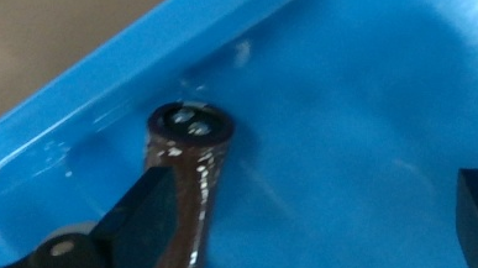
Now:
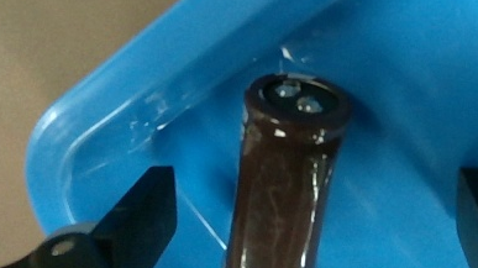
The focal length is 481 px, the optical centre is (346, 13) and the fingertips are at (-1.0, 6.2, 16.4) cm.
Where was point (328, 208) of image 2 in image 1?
[219, 208]
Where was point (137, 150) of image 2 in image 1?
[53, 166]
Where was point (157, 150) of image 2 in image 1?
[70, 166]
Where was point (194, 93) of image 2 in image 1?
[104, 118]
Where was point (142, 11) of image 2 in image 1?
[61, 56]
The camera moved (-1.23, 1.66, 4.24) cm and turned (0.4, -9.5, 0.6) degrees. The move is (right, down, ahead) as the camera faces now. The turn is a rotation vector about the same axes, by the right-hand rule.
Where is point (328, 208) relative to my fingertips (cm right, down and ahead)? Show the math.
In image 1: (219, 208)
Lens distortion: small
With the camera's turn undone = (219, 208) rotated by (-0.4, 9.5, -0.6) degrees = (303, 207)
Parallax in x = 303 - 328 = -25 px
Pixels from centre = 303 - 346 = -43 px
Depth = (focal length * move right - pixels from centre * move ahead) / parallax = (481 * (-1.23) - (-43) * 4.24) / (-25) = (-591.63 - (-182.32)) / (-25) = -409.31 / (-25) = 16.4 cm
Right of the camera = (x - centre x) * depth / focal length = (328 - 346) * 16.4 / 481 = -0.6 cm
Down from the camera = (y - centre y) * depth / focal length = (208 - 13) * 16.4 / 481 = 6.6 cm
From the fingertips = (right, down, depth) - fingertips = (-0.6, 6.6, 16.4) - (-1.0, 6.2, 16.4) = (0.4, 0.4, 0.0) cm
If I closed now, would that point be between the fingertips? yes
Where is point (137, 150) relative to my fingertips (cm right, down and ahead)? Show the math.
In image 1: (53, 166)
Lens distortion: small, but there's too little parallax to triangulate reliably
Depth by eye: about 15.2 cm
Right of the camera = (x - centre x) * depth / focal length = (137 - 346) * 15.2 / 481 = -6.6 cm
Down from the camera = (y - centre y) * depth / focal length = (150 - 13) * 15.2 / 481 = 4.3 cm
From the fingertips = (right, down, depth) - fingertips = (-6.6, 4.3, 15.2) - (-1.0, 6.2, 16.4) = (-5.6, -1.9, -1.2) cm
If I closed now, would that point be between the fingertips? no
